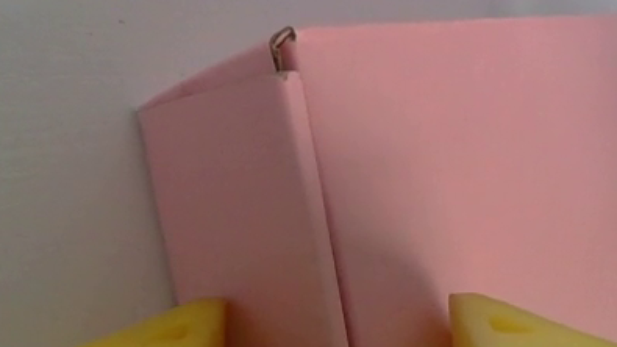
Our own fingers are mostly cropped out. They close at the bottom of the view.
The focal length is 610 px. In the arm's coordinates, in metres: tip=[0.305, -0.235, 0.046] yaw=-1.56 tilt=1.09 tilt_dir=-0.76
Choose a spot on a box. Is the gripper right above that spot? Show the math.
Box: at (495, 152)
Going straight down, the gripper lands at: (331, 332)
Gap right in the image: about 0.031 m
Gap up in the image: about 0.030 m
Image right, in the arm's axes = (cos(yaw), sin(yaw)) = (cos(-1.56), sin(-1.56)) = (0.011, -1.000)
Image up, in the arm's axes = (-sin(yaw), cos(yaw)) = (1.000, 0.011)
Move = gap right * image right + gap up * image up = 0.031 * (0.011, -1.000) + 0.030 * (1.000, 0.011) = (0.030, -0.031) m
Goal = tip + move = (0.305, -0.235) + (0.030, -0.031) = (0.335, -0.266) m
Distance to move = sqrt(0.030^2 + (-0.031)^2) = 0.043 m
Lined up (within 0.02 m)? 0.043 >= 0.02, so no
